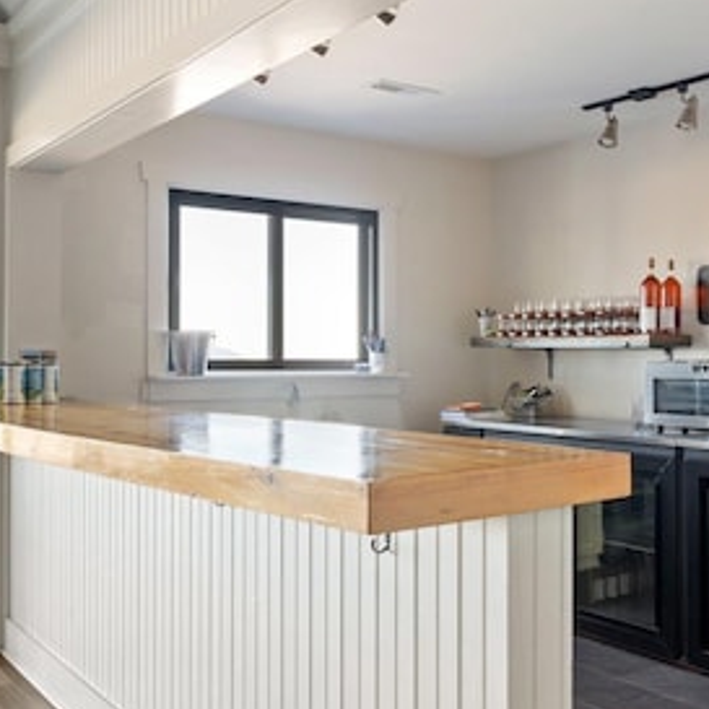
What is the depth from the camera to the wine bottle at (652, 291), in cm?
454.7
